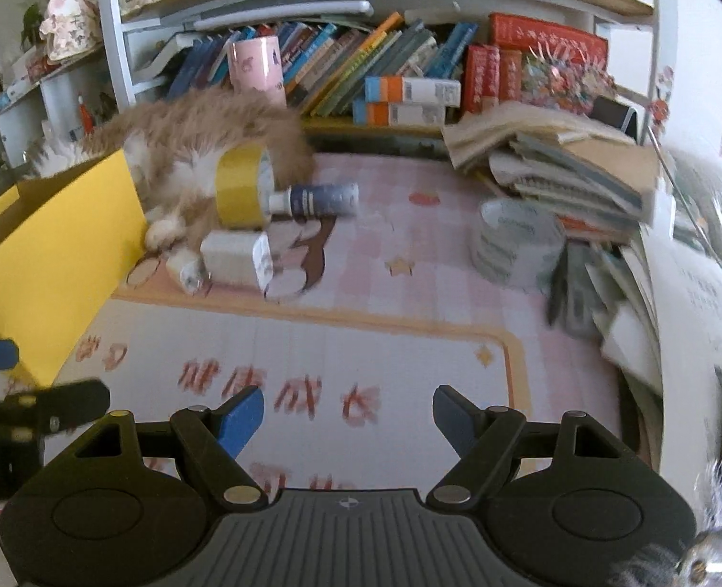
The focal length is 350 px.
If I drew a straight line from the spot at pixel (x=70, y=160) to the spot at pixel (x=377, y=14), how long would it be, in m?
0.558 m
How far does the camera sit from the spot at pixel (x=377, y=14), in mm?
488 mm
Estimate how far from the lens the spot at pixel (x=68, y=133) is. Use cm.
71.7 cm
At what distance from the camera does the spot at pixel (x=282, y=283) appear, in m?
0.299 m
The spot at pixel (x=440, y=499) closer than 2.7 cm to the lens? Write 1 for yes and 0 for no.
0
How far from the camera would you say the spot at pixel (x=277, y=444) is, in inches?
7.5 in
